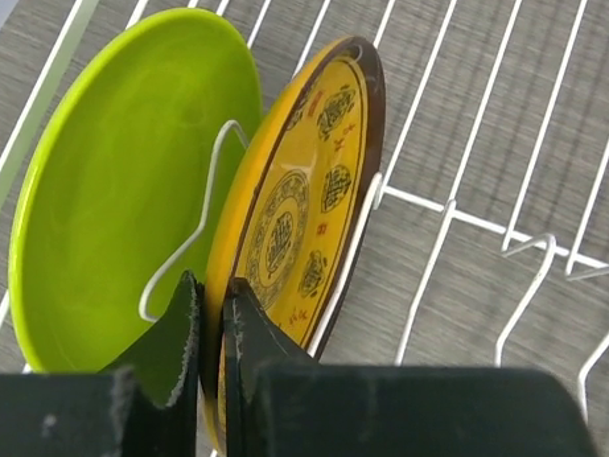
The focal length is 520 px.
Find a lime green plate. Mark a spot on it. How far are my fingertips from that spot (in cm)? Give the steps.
Where the fingertips would meet: pixel (218, 287), depth ≈ 14.9 cm
Lime green plate: pixel (112, 193), depth ≈ 17.0 cm
Forward = object depth − fingertip depth = 17.0 − 14.9 = 2.1 cm
Right of the fingertips ≈ -3.5 cm
Down from the fingertips ≈ -2.8 cm
Straight-line distance = √(forward² + right² + down²) = √(2.1² + (-3.5)² + (-2.8)²) = 4.9 cm
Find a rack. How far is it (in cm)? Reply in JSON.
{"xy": [543, 175], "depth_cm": 25.8}
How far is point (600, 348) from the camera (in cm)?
24.4
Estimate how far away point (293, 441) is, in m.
0.034
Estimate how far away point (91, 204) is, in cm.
16.2
